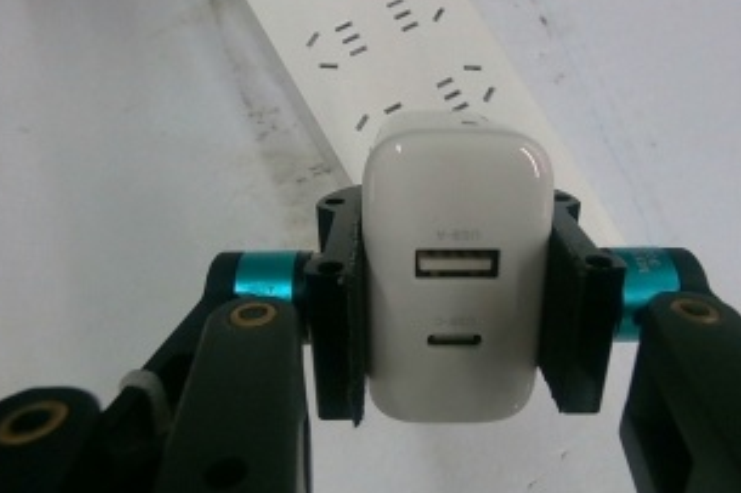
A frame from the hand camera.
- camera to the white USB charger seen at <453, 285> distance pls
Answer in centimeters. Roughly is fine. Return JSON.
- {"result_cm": 9}
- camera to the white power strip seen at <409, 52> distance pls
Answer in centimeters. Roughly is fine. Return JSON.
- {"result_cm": 22}
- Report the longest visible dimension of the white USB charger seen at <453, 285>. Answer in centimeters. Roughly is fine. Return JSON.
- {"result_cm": 5}
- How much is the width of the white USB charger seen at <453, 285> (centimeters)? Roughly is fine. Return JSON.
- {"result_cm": 3}
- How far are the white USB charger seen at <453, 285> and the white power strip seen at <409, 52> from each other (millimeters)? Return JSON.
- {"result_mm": 161}
